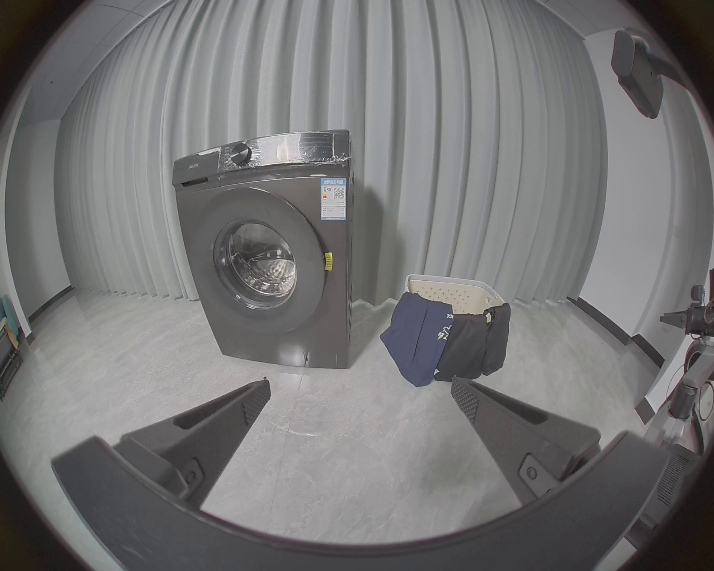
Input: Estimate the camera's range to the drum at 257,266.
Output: approx. 0.664 m
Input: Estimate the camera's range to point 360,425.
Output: approx. 0.559 m
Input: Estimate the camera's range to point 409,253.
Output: approx. 1.116 m
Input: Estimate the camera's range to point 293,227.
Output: approx. 0.479 m
